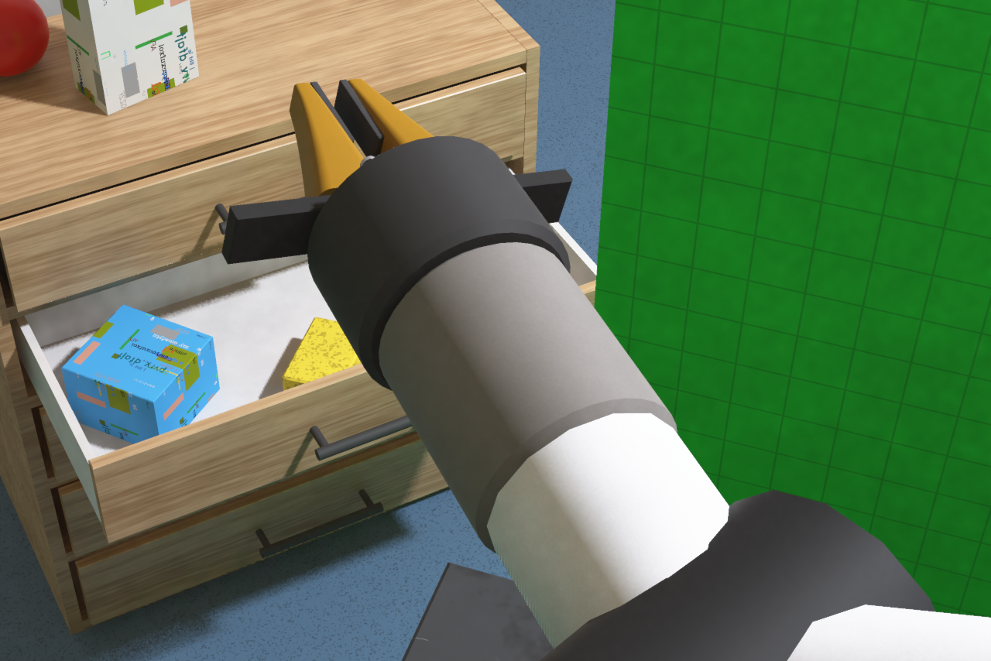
What's farther from the viewpoint: the point at [900, 6] or the point at [733, 392]?
[a] the point at [733, 392]
[b] the point at [900, 6]
Answer: [a]
Camera distance of the point at [876, 524]?
[a] 109.5 centimeters
[b] 65.5 centimeters
Answer: [a]
Of the point at [521, 599] and the point at [732, 494], which sits deeper in the scene?
[a] the point at [521, 599]
[b] the point at [732, 494]
Answer: [b]
